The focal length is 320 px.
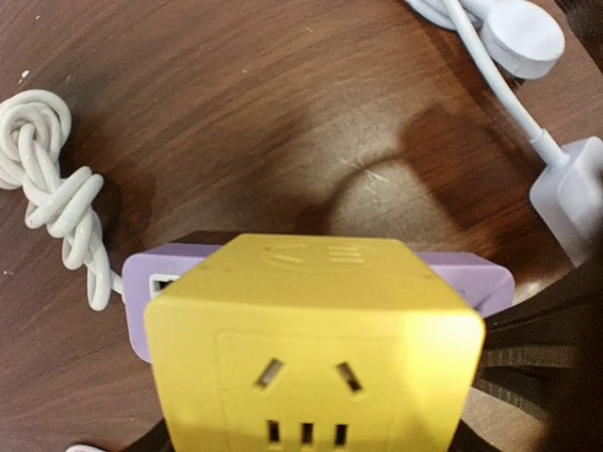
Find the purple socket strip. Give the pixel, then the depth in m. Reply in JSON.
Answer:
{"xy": [140, 292], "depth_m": 0.115}

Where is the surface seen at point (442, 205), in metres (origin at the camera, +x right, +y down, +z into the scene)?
(0.060, -0.013, 0.135)

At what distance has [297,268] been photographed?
0.068 metres

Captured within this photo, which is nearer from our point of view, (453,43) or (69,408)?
(453,43)

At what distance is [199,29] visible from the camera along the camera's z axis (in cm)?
13.2

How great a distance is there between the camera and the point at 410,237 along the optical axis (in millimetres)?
137

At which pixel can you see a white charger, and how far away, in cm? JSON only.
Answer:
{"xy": [575, 193], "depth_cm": 10.3}

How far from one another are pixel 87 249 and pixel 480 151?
0.614 feet

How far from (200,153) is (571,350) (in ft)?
0.521

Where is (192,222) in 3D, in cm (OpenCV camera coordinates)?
(-5.5, -0.6, 14.2)

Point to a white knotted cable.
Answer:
[52,187]

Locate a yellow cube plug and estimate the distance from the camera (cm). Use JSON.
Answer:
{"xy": [311, 347], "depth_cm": 4.8}

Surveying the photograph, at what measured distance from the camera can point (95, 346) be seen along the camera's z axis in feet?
0.507

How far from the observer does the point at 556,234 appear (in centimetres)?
12.5

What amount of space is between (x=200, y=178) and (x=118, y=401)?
15.2 centimetres

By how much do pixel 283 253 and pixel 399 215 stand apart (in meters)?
0.074

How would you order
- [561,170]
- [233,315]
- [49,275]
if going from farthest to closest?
[49,275]
[561,170]
[233,315]

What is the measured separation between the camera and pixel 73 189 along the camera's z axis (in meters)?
0.111

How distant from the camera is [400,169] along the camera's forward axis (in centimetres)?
13.4

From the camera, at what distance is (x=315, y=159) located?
0.136 m

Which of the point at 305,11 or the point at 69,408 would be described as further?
the point at 69,408
